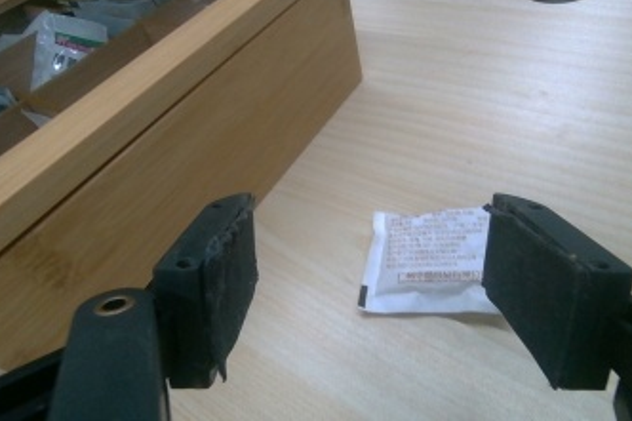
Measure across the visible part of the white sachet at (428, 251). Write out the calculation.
Actual size ≈ 4.1 cm
Edge pixels: (428, 214), (428, 313)
Apparent size = 313 - 214 = 99 px
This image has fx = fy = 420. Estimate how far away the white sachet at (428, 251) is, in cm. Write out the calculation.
Distance = focal length · actual size / apparent size = 420 · 4.1 / 99 = 17.4 cm
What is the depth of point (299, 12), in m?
0.203
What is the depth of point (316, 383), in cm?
15.5
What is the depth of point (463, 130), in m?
0.227
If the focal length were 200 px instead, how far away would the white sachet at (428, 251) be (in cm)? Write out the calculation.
Distance = focal length · actual size / apparent size = 200 · 4.1 / 99 = 8.3 cm
